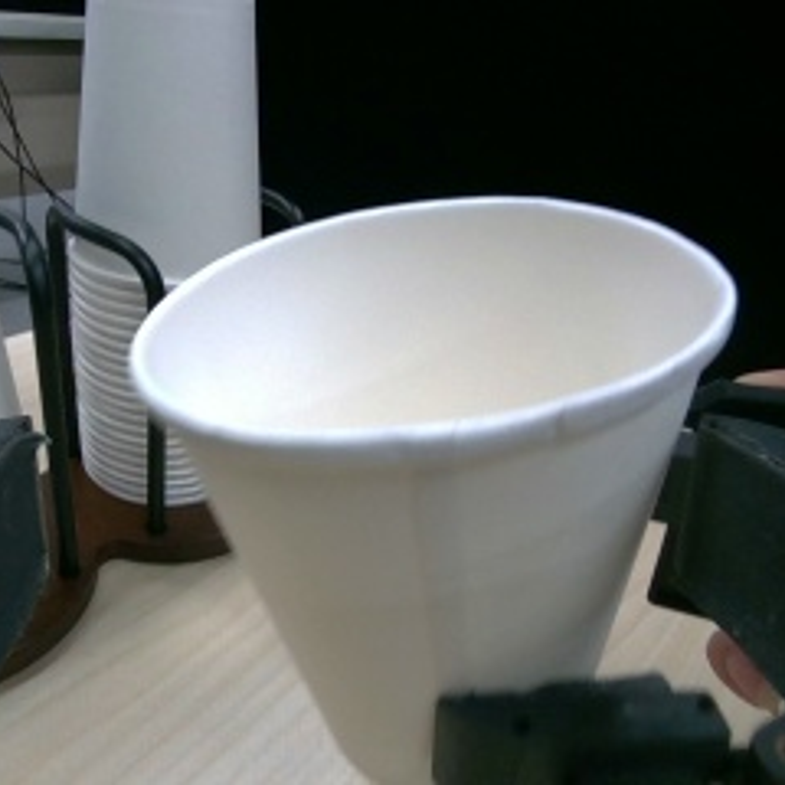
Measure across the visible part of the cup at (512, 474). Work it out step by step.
Physical span ≈ 8.2 cm
Edge pixels: (363, 212), (604, 635)
Span in pixels = √((604 - 363)² + (635 - 212)²) = 487 px
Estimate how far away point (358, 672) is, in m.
0.109
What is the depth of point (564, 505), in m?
0.086
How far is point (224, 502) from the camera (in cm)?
9.7
